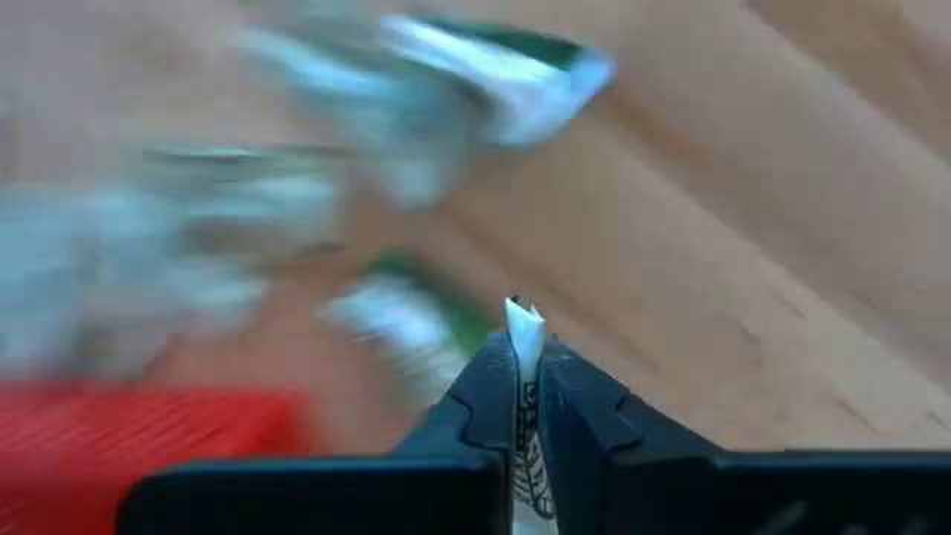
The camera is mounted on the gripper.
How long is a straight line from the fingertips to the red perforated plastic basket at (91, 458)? I estimate 4.3 in.
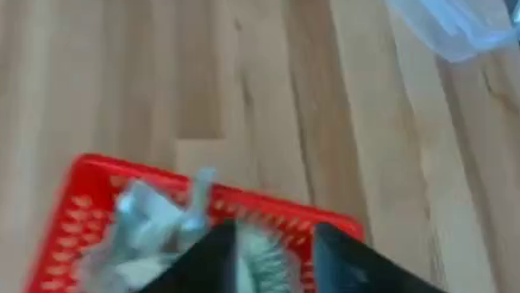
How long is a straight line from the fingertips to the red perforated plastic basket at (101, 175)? I estimate 5.0 in.
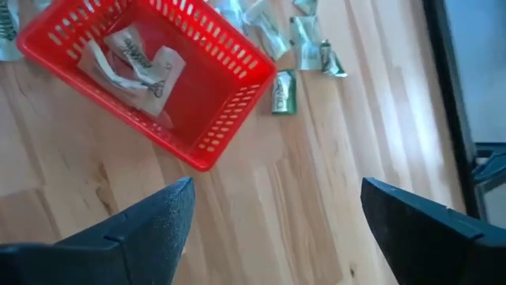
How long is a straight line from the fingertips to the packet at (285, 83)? I estimate 7.7 in.
